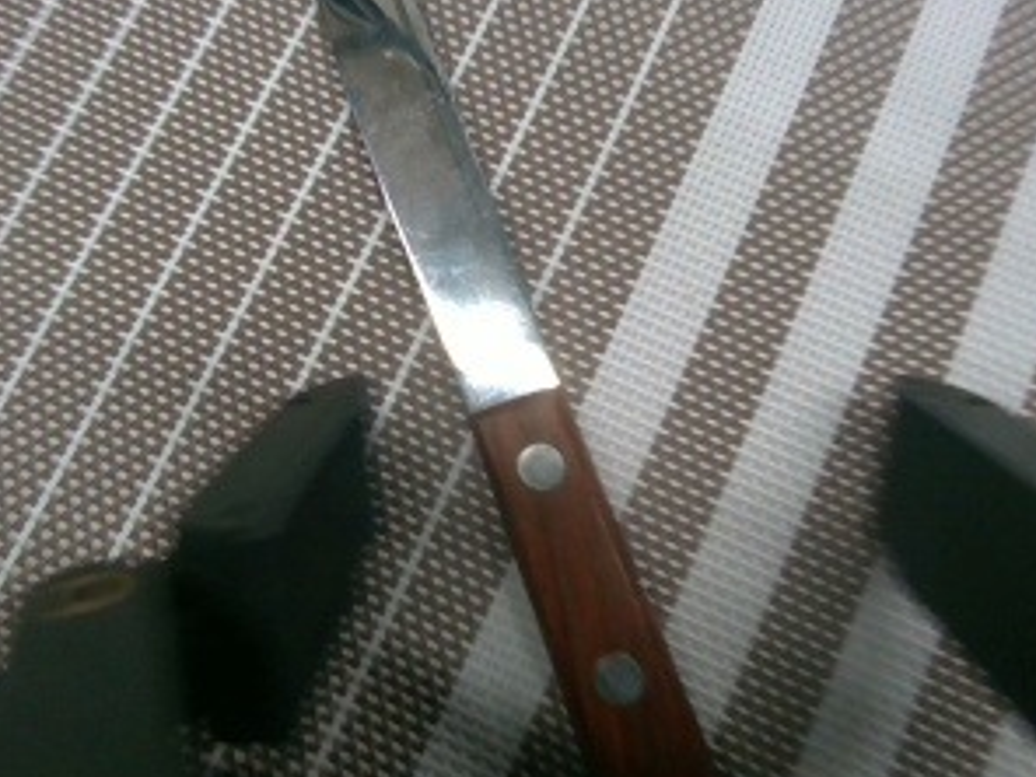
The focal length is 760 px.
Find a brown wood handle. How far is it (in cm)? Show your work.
Position in the image: (631, 712)
Edge pixels: (543, 625), (637, 588)
Apparent size = sqrt((637 - 543)**2 + (625 - 588)**2) = 101 px
Physical size ~ 1.1 cm
Distance = focal length * physical size / apparent size = 760 * 1.1 / 101 = 8.3 cm
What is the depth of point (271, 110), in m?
0.115
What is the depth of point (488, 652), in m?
0.102
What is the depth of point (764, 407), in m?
0.107
